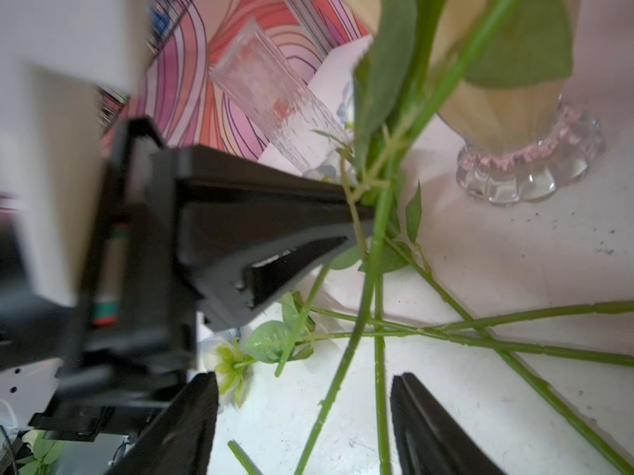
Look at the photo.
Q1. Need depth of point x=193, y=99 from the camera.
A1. 23 inches.

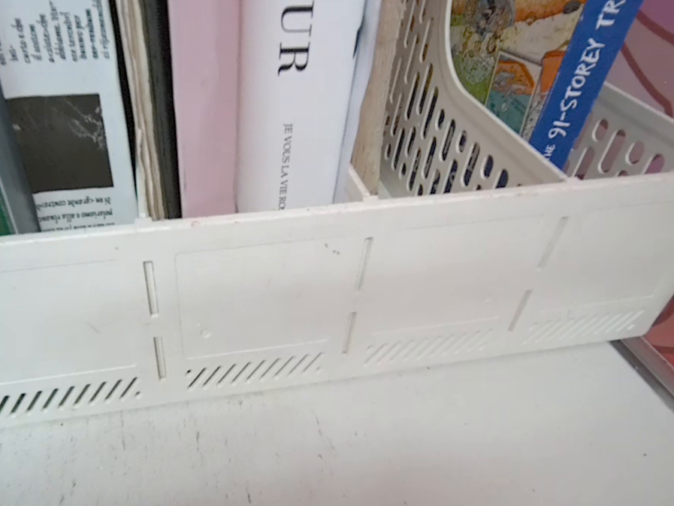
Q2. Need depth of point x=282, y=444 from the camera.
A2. 8 inches.

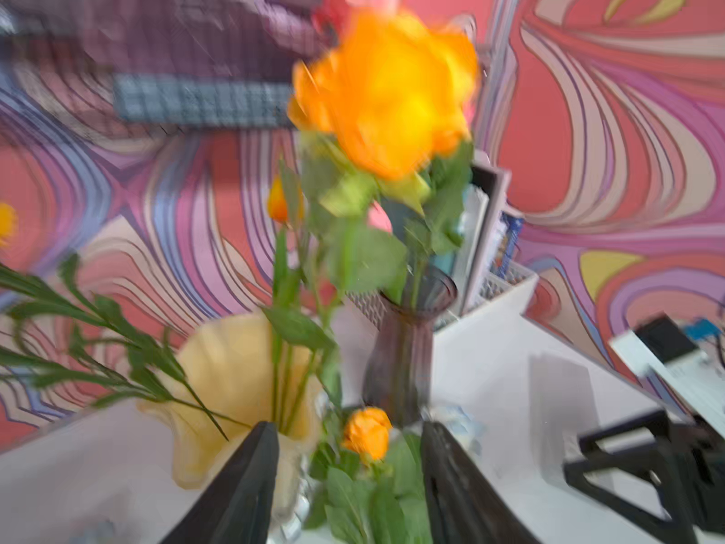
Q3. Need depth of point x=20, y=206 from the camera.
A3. 13 inches.

